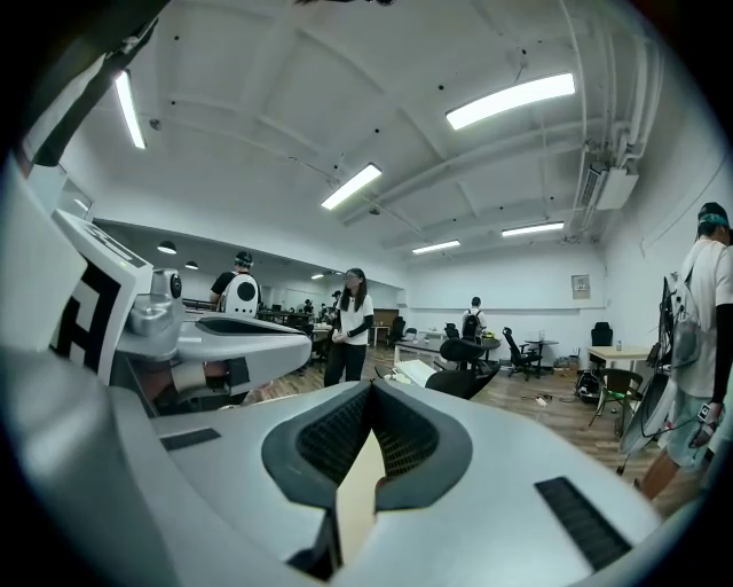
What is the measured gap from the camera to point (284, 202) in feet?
9.945

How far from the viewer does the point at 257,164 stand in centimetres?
234.7

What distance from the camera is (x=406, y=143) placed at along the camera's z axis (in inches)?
81.92

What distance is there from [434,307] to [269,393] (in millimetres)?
4663

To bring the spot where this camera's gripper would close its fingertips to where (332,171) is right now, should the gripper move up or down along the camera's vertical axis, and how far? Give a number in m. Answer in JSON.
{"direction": "up", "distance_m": 2.331}

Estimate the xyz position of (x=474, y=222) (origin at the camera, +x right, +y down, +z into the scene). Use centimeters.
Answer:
(232.2, -163.3, 336.9)

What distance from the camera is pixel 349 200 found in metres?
3.377

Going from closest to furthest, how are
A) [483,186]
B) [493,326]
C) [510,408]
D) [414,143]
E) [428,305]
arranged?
[510,408]
[414,143]
[483,186]
[493,326]
[428,305]

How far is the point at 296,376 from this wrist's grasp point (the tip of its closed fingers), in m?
3.030

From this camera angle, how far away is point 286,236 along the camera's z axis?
3.168 m

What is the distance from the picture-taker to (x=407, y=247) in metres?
4.856

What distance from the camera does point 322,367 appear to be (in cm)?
317.6

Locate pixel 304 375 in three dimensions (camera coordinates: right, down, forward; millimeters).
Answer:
(-1125, 1341, 2668)

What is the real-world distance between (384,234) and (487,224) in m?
2.638

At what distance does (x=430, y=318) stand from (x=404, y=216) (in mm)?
3103

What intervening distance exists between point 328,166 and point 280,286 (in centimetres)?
337.9

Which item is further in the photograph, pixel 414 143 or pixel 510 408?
pixel 414 143

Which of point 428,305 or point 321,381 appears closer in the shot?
point 321,381

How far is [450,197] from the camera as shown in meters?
2.959

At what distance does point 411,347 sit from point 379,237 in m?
3.611

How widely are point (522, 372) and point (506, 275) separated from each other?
233.1 centimetres

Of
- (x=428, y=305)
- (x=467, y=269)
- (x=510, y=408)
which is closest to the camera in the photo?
(x=510, y=408)

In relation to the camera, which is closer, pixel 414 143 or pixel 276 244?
pixel 414 143

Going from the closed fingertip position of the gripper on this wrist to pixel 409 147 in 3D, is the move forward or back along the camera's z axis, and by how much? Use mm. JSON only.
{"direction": "forward", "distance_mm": 2027}

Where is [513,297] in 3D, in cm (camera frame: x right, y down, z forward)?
(352.7, 3.7, 357.0)

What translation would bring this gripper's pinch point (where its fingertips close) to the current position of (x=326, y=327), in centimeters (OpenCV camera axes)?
(-92.1, 61.2, 346.9)

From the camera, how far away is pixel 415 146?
209.0 cm
